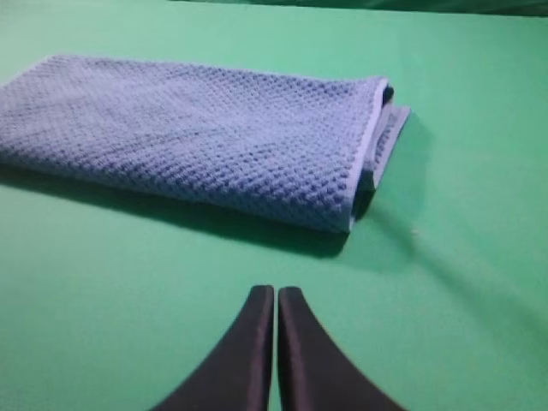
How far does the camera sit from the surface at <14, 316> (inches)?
Approx. 10.8 inches

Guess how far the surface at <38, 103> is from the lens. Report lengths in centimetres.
Approx. 42.4 centimetres

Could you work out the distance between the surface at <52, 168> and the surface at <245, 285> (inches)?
Approx. 8.2 inches

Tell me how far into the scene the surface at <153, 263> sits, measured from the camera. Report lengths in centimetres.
Approx. 29.8 centimetres

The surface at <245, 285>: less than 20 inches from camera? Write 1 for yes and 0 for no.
1

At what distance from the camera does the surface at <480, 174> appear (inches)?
Approx. 13.4 inches

